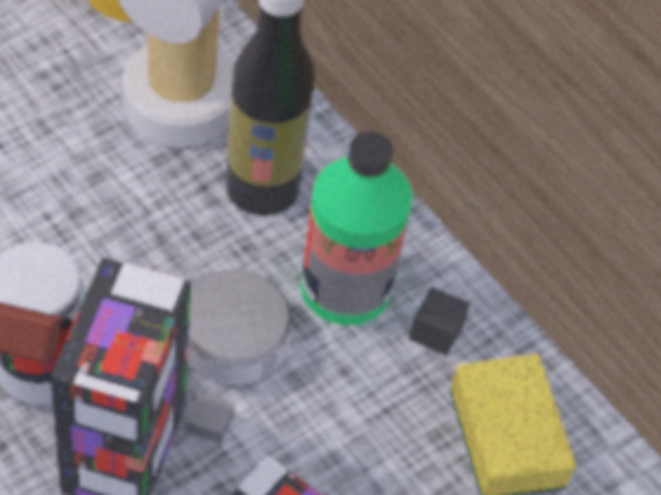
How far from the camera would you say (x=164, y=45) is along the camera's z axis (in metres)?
1.338

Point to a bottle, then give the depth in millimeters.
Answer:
(355, 234), 1227 millimeters

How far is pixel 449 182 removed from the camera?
2.383 metres

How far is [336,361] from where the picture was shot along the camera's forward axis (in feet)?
4.277

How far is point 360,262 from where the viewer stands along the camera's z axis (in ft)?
4.115

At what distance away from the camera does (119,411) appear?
43.08 inches

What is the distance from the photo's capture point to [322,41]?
250.9 cm

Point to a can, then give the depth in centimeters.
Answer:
(237, 326), 127.2 centimeters

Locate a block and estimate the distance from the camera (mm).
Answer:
[211,418], 1247 mm

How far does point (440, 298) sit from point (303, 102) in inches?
6.97

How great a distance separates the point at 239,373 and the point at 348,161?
7.04 inches

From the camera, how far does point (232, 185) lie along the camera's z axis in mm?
1361

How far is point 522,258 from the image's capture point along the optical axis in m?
2.322

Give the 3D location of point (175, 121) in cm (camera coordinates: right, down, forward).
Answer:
(-12.2, -10.0, 137.9)

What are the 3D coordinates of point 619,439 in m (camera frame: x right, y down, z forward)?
(0.205, 0.139, 1.288)
